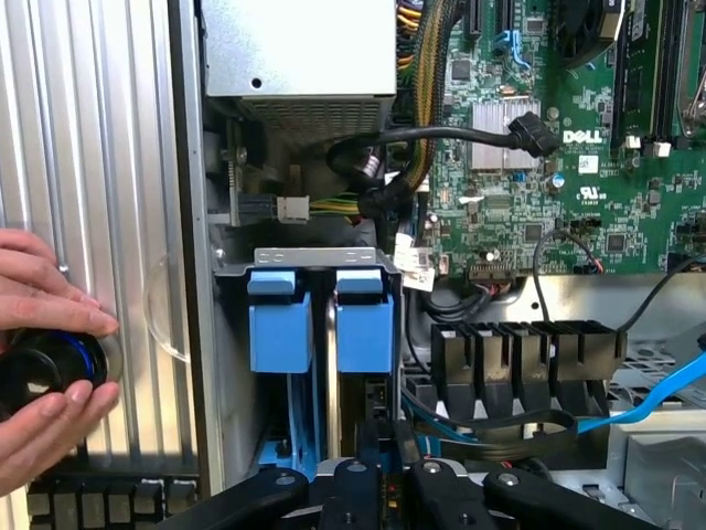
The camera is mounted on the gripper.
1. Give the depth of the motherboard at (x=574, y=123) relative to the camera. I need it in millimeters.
About 287 millimeters.
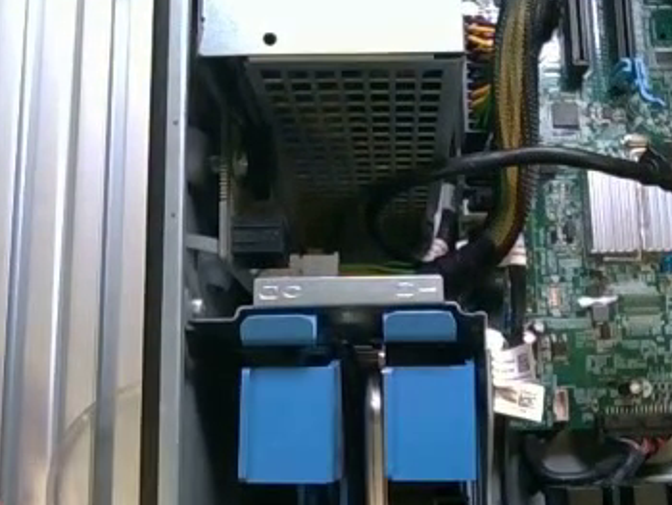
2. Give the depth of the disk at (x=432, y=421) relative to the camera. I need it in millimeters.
About 169 millimeters.
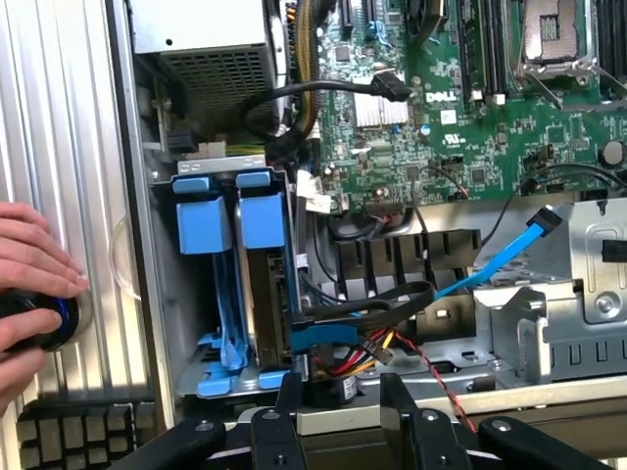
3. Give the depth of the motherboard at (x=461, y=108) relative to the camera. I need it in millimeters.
About 335 millimeters.
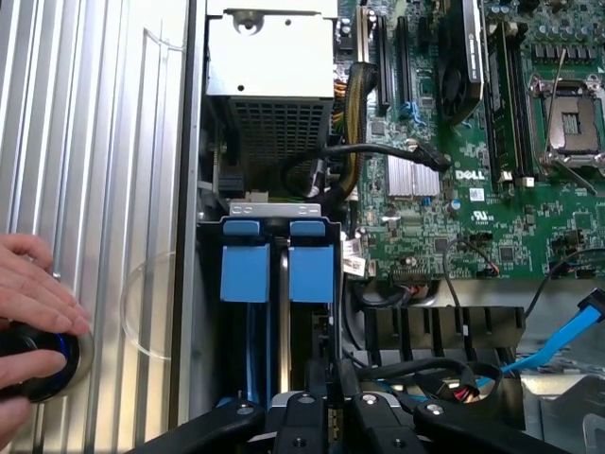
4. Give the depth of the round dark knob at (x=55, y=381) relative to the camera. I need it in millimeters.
About 283 millimeters.
